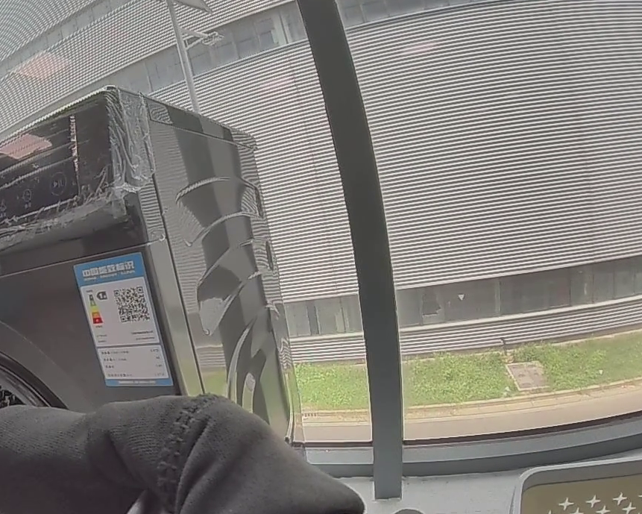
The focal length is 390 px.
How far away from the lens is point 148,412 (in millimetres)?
81

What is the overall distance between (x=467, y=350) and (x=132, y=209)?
882 millimetres

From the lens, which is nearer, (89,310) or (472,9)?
(89,310)

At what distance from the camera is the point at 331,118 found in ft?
2.44

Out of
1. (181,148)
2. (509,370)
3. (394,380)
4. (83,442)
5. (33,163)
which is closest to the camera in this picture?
(83,442)

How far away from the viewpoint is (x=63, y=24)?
2.820 feet

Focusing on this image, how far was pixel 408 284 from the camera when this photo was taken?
0.92 metres

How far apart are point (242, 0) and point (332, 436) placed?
111.0 centimetres

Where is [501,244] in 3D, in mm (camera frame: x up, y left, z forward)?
(30, -406, 880)

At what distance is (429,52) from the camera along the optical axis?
805 millimetres

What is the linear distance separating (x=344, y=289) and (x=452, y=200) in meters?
0.31

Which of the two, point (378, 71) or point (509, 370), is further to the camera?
point (509, 370)

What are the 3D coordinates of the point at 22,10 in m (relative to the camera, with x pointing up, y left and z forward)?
(0.826, 0.868, 0.863)

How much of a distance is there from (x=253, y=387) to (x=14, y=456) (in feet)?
1.25

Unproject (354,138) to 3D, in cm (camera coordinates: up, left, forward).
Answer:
(22.0, -6.9, 73.6)

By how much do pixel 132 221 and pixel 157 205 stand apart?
3.0cm

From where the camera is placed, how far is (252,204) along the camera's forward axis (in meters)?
0.56

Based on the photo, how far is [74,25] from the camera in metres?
0.86

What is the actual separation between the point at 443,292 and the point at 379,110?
1.396ft

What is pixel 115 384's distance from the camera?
284mm

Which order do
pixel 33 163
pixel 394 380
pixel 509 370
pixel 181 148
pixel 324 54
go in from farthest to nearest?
pixel 509 370 → pixel 394 380 → pixel 324 54 → pixel 181 148 → pixel 33 163

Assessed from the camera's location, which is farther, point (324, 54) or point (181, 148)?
point (324, 54)

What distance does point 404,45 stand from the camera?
80.5cm
